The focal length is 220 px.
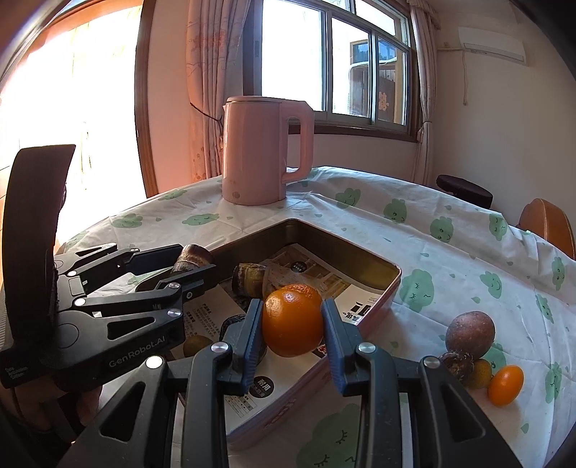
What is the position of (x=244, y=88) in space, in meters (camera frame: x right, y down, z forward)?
(-0.234, -0.815, 0.892)

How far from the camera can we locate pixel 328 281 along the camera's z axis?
0.775 ft

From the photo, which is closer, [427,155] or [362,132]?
[362,132]

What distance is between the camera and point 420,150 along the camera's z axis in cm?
180.4

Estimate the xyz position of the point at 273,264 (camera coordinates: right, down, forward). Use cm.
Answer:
(-2.0, 2.0, 26.2)

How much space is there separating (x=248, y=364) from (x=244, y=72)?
123.1cm

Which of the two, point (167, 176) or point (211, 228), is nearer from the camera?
point (211, 228)

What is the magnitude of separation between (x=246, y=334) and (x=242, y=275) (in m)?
0.118

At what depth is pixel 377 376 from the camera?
59 mm

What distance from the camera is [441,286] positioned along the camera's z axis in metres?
0.220

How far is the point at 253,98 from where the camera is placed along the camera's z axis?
0.320 meters

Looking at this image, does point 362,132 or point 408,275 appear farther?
point 362,132

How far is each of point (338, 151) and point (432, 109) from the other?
1.331 m

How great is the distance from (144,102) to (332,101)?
45.18 inches

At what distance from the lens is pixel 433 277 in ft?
0.772

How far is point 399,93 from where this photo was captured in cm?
159.5

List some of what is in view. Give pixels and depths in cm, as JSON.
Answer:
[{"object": "orange", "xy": [292, 326], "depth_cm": 10.0}, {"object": "pink metal tray", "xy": [391, 292], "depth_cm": 16.7}, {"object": "tall pink kettle", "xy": [261, 149], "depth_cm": 37.8}, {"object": "passion fruit", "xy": [470, 335], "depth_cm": 12.0}]

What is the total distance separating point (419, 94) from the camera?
4.973 ft
